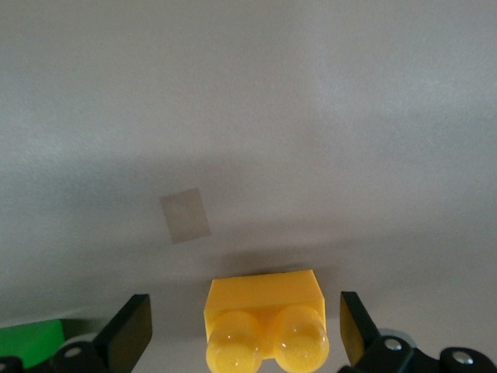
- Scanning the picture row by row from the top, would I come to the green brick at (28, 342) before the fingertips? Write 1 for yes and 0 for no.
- 0
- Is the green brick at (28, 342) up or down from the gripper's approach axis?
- down
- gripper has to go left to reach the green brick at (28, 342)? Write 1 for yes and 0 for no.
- 1
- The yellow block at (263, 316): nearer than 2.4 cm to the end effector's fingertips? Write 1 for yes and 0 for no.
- 1
